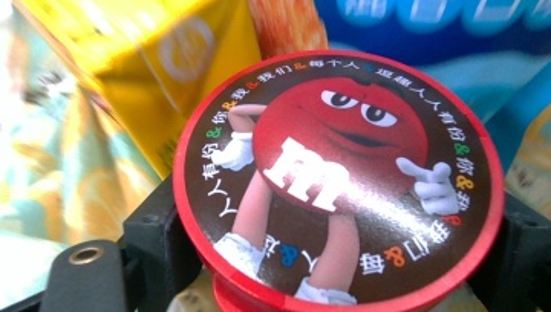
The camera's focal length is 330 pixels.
Q1. From the camera, how far is the surface at (61, 126) (cm)? Just the number.
A1. 14.5

Q2. From the camera, how far is the surface at (487, 5) (cm)? Just the number.
A2. 7.7

Q3. From the camera, how far is the surface at (479, 49) (cm)? Just the number.
A3. 8.4

Q4. From the camera, how far is the surface at (48, 13) (cm)? Just the number.
A4. 7.9

